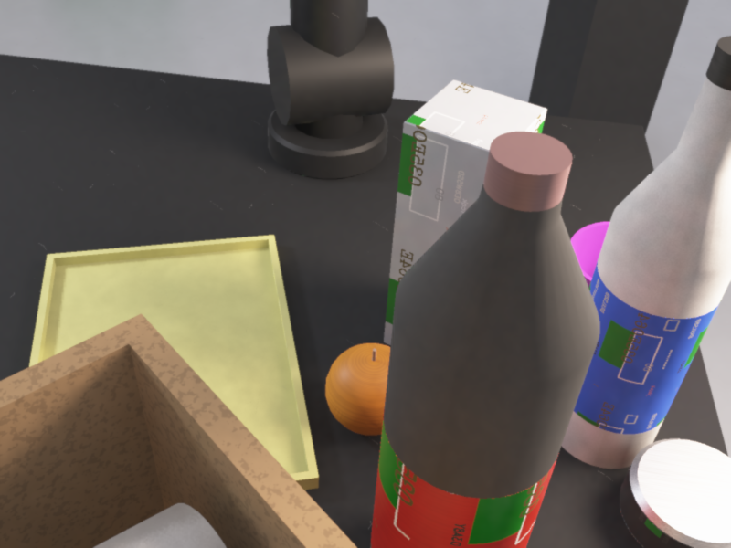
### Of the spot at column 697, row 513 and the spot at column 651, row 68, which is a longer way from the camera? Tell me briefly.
The spot at column 651, row 68 is the farther one.

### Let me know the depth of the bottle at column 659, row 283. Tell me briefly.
Close to 17.5 in.

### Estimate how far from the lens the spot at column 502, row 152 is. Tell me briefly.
Close to 11.1 in.

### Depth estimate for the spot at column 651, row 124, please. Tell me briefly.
I'd estimate 94.0 in.

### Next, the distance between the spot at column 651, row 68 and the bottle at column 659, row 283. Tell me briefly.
I get 47.4 in.

